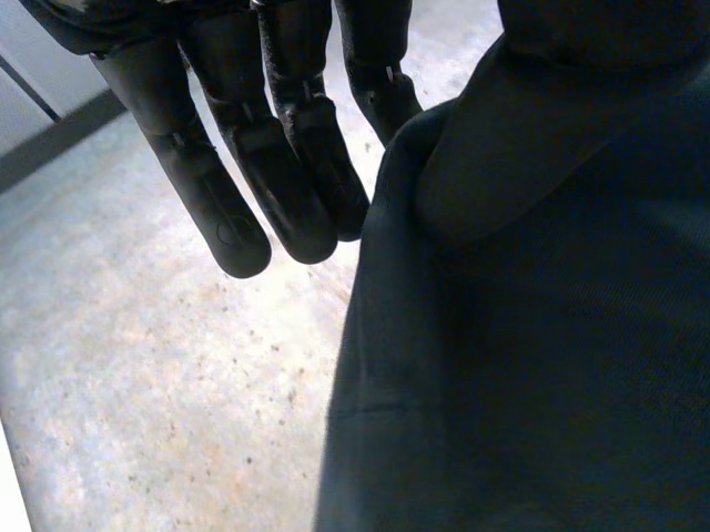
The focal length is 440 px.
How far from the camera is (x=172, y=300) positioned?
0.765 m

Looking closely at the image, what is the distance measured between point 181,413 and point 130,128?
762 millimetres

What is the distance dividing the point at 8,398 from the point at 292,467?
0.539 m

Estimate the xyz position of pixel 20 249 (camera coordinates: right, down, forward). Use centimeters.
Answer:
(-72.2, -4.3, 92.9)

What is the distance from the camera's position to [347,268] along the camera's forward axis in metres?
0.719

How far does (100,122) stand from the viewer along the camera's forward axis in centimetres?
108.9

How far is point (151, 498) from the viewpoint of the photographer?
596 millimetres

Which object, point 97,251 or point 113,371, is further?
point 97,251

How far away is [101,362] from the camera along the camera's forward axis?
733mm

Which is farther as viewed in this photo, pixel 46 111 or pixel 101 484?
pixel 46 111

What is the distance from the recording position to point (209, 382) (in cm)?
66.6

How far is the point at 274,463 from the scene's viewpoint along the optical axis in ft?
1.914

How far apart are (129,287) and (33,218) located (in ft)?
1.241

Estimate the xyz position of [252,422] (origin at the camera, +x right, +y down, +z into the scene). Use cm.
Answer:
(-14.8, 21.9, 61.9)

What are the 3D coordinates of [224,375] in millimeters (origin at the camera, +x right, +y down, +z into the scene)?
(-202, 162, 667)

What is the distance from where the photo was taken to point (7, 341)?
0.807m

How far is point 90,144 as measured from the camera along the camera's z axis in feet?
3.506

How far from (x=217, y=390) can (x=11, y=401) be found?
0.388 m

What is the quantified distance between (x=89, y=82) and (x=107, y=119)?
0.308 ft

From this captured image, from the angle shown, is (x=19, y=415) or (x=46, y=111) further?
(x=46, y=111)

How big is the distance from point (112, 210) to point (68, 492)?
55.3cm
